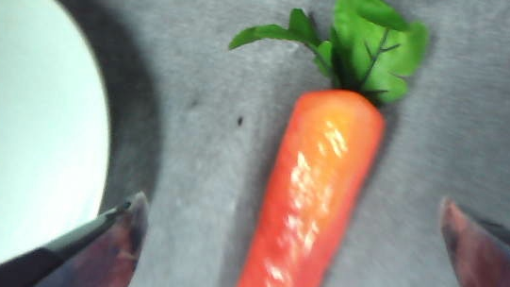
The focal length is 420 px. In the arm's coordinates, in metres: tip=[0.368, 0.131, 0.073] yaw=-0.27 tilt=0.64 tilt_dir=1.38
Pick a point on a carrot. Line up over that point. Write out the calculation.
Carrot: pixel (313, 186)
Going straight down, the gripper lands at: (299, 214)
Gap right in the image ≈ 0.005 m
Gap up in the image ≈ 0.011 m
Image right, in the arm's axes = (cos(yaw), sin(yaw)) = (cos(-0.27), sin(-0.27)) = (0.964, -0.267)
Image up, in the arm's axes = (-sin(yaw), cos(yaw)) = (0.267, 0.964)
Move = gap right × image right + gap up × image up = 0.005 × (0.964, -0.267) + 0.011 × (0.267, 0.964) = (0.008, 0.009) m
Goal = tip + move = (0.368, 0.131) + (0.008, 0.009) = (0.376, 0.140) m
Distance to move = √(0.008² + 0.009²) = 0.012 m
Lined up before the move (within 0.02 m)? 0.012 < 0.02, so yes
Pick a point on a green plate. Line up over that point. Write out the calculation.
Green plate: pixel (35, 110)
Going straight down, the gripper lands at: (299, 214)
Gap right in the image ≈ -0.131 m
Gap up in the image ≈ 0.051 m
Image right, in the arm's axes = (cos(yaw), sin(yaw)) = (cos(-0.27), sin(-0.27)) = (0.964, -0.267)
Image up, in the arm's axes = (-sin(yaw), cos(yaw)) = (0.267, 0.964)
Move = gap right × image right + gap up × image up = -0.131 × (0.964, -0.267) + 0.051 × (0.267, 0.964) = (-0.113, 0.084) m
Goal = tip + move = (0.368, 0.131) + (-0.113, 0.084) = (0.255, 0.215) m
Distance to move = √((-0.113)² + 0.084²) = 0.141 m
Lined up before the move (within 0.02 m)? 0.141 ≥ 0.02, so no
